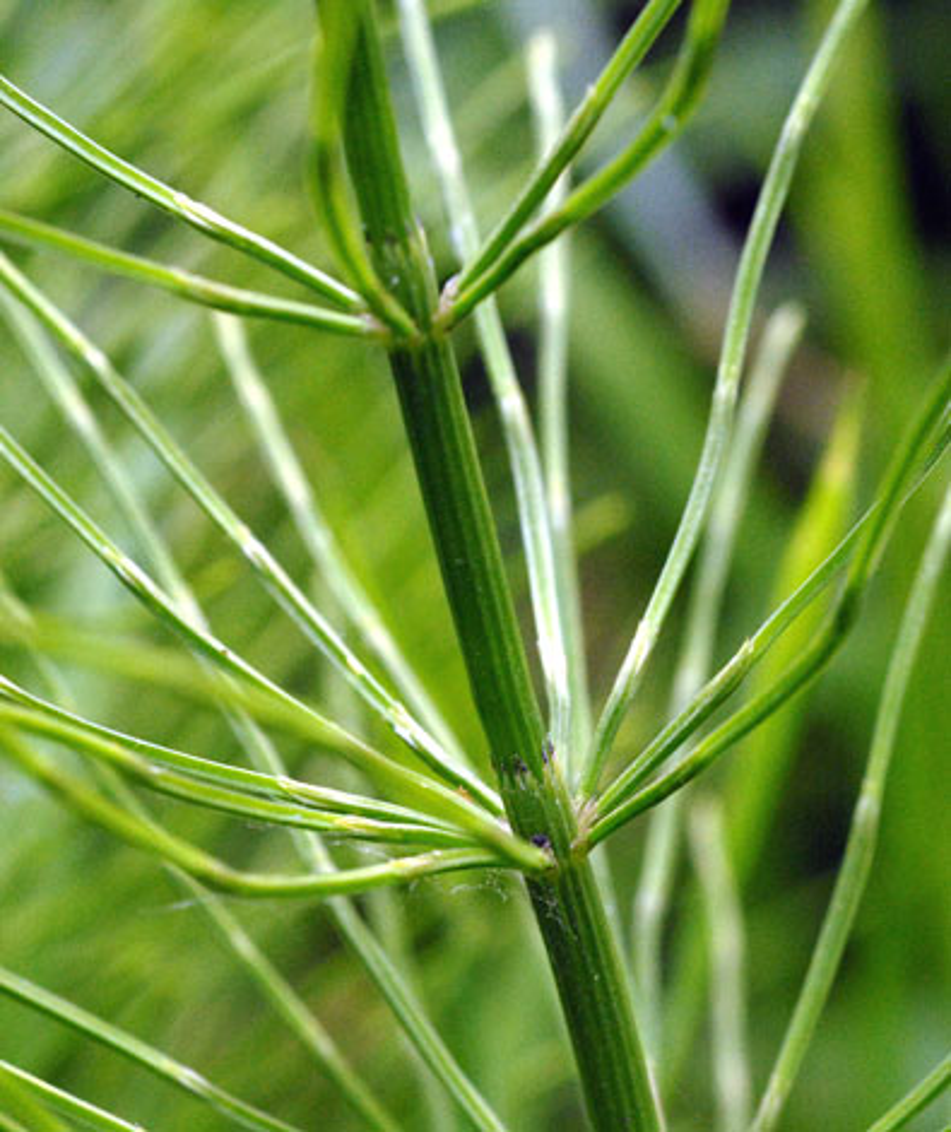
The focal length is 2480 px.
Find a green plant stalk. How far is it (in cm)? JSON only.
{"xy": [557, 401], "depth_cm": 16.0}
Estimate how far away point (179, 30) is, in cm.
18.3
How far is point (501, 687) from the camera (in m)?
0.127
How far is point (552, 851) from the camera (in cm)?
12.9
